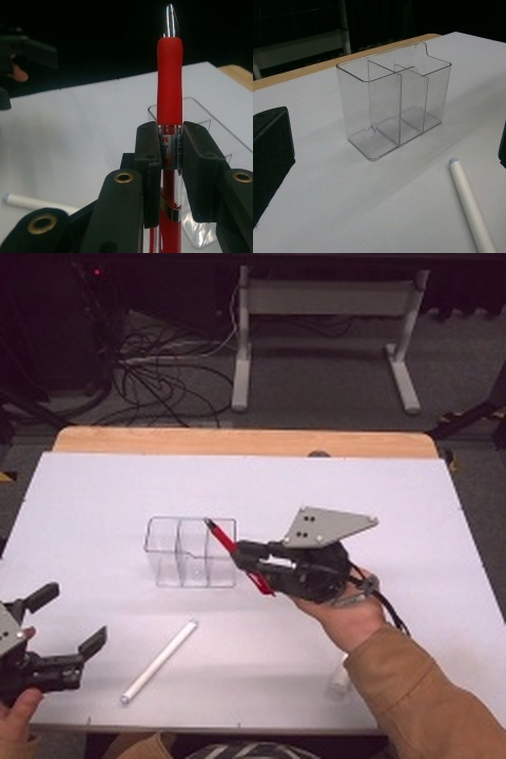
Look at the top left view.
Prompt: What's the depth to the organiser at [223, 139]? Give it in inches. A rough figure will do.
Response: From the lens, the organiser at [223, 139] is about 9 inches away.

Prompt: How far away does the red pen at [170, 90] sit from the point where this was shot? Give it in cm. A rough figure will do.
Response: Relative to the camera, the red pen at [170, 90] sits at a depth of 9 centimeters.

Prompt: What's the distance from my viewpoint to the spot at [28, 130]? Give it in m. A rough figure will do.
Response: The camera is separated from the spot at [28, 130] by 0.40 meters.

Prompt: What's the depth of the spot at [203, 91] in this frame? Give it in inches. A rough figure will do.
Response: From the viewpoint of this photo, the spot at [203, 91] is 19 inches away.

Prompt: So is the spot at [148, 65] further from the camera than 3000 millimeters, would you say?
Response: No.

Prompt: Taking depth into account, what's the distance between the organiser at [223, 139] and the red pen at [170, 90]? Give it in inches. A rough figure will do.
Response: A string stretched from the organiser at [223, 139] to the red pen at [170, 90] would measure 7 inches.

